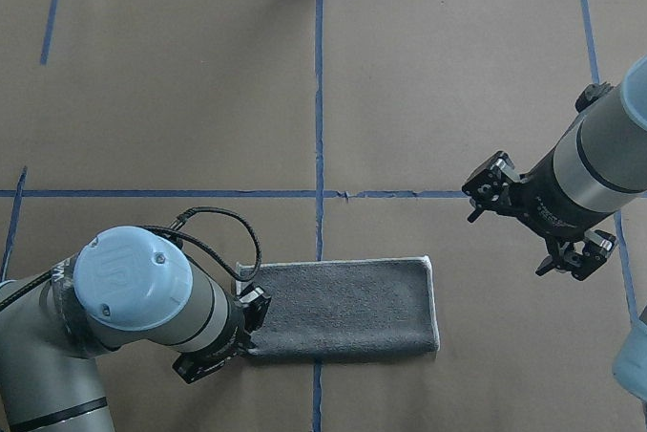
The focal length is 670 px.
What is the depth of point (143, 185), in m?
0.899
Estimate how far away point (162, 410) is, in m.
0.793
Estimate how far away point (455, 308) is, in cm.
84.0
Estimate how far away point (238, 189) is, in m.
0.901
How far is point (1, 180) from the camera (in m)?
0.897
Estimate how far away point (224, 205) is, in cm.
88.6
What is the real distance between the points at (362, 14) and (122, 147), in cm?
40.6
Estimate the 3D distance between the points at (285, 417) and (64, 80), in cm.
57.5
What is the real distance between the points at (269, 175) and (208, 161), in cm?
8.8
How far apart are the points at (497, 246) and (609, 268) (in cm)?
14.4
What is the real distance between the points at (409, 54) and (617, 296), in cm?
44.9
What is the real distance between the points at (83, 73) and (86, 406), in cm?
60.9
